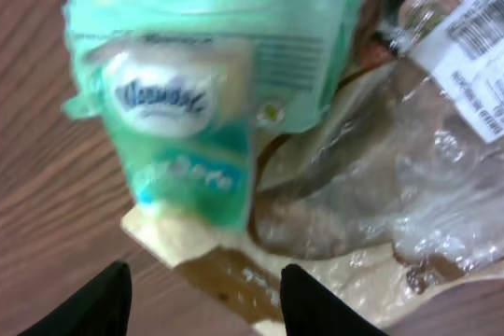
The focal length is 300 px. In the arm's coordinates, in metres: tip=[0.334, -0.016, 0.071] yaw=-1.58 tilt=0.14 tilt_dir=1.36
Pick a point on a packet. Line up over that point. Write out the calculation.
Packet: pixel (299, 31)
Where the gripper would land: (227, 177)
Gap right in the image ≈ 0.025 m
Gap up in the image ≈ 0.071 m
Image right, in the arm's axes = (cos(yaw), sin(yaw)) = (cos(-1.58), sin(-1.58)) = (-0.009, -1.000)
Image up, in the arm's axes = (-sin(yaw), cos(yaw)) = (1.000, -0.009)
Move = gap right * image right + gap up * image up = 0.025 * (-0.009, -1.000) + 0.071 * (1.000, -0.009) = (0.071, -0.026) m
New position = tip + move = (0.334, -0.016) + (0.071, -0.026) = (0.405, -0.042) m
Length of the move = sqrt(0.071^2 + (-0.026)^2) = 0.076 m
Lined up before the move (within 0.02 m)? 0.076 >= 0.02, so no
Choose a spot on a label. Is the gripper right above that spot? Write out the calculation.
Label: pixel (463, 51)
Where the gripper would land: (227, 177)
Gap right in the image ≈ 0.079 m
Gap up in the image ≈ 0.066 m
Image right, in the arm's axes = (cos(yaw), sin(yaw)) = (cos(-1.58), sin(-1.58)) = (-0.009, -1.000)
Image up, in the arm's axes = (-sin(yaw), cos(yaw)) = (1.000, -0.009)
Move = gap right * image right + gap up * image up = 0.079 * (-0.009, -1.000) + 0.066 * (1.000, -0.009) = (0.065, -0.080) m
New position = tip + move = (0.334, -0.016) + (0.065, -0.080) = (0.399, -0.096) m
Length of the move = sqrt(0.065^2 + (-0.080)^2) = 0.103 m
Lined up (within 0.02 m)? 0.103 >= 0.02, so no
